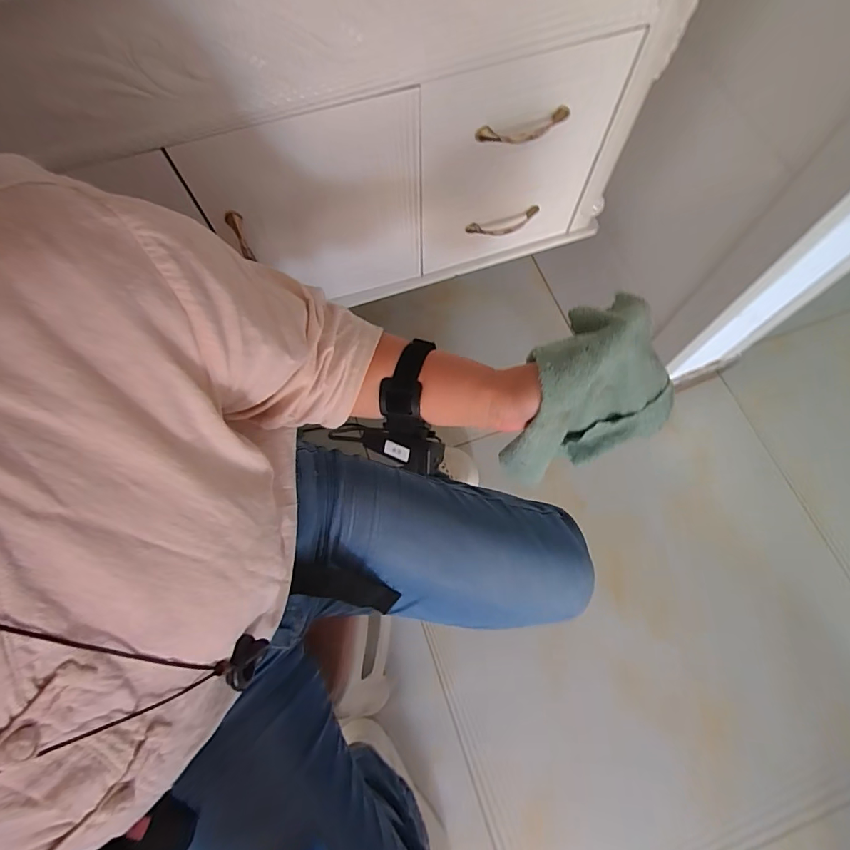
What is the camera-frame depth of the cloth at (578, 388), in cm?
39.1
